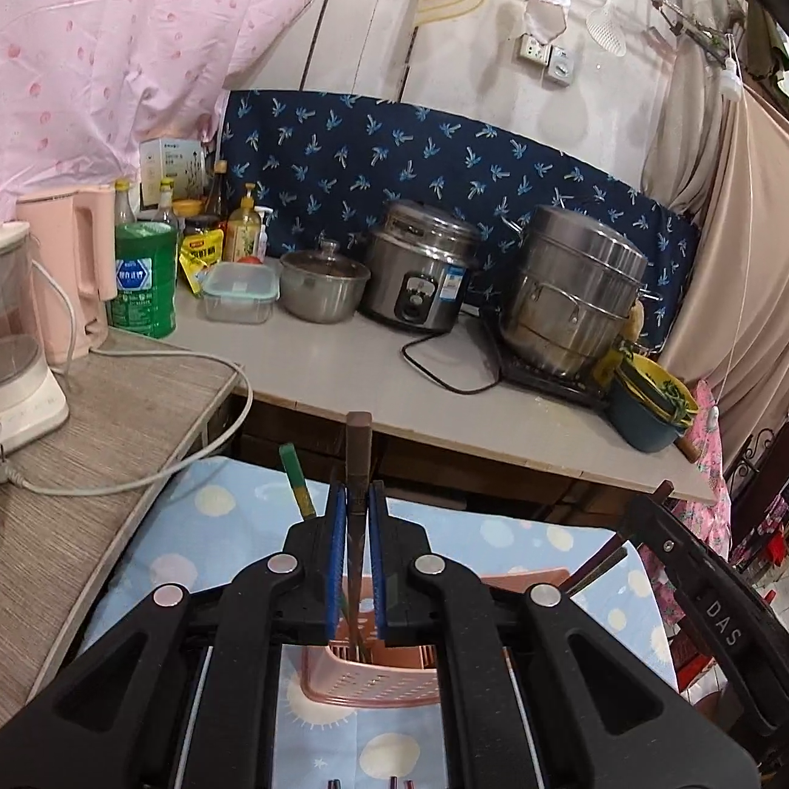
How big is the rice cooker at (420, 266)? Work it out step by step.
Real size ≈ 22.2 cm
Edges: (366, 254), (469, 278)
Size in pixels = √((469 - 366)² + (278 - 254)²) = 106 px
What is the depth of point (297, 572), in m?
0.07
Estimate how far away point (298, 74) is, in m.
0.78
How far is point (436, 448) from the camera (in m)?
0.66
